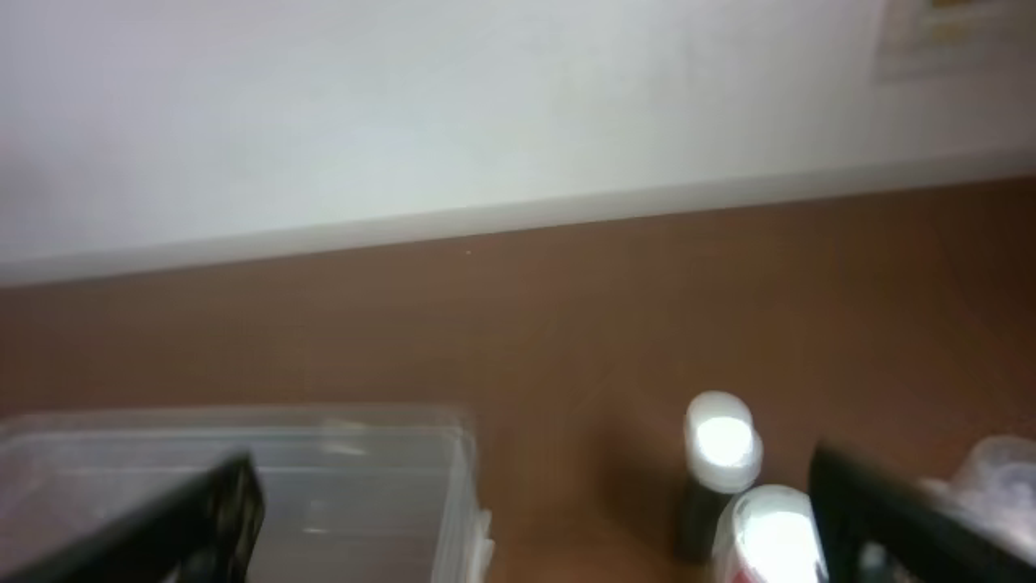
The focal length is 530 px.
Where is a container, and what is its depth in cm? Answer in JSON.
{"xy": [376, 519], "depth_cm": 35.3}
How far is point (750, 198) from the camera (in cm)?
61.8
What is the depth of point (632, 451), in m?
0.36
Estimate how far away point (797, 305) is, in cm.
45.6
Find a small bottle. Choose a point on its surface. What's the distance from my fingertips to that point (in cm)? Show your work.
Where the fingertips would meet: pixel (512, 482), depth ≈ 9.5 cm
Small bottle: pixel (721, 438), depth ≈ 23.7 cm
Forward = object depth − fingertip depth = 23.7 − 9.5 = 14.2 cm
Right of the fingertips ≈ 9.4 cm
Down from the fingertips ≈ 3.2 cm
Distance = √(forward² + right² + down²) = √(14.2² + 9.4² + 3.2²) = 17.3 cm
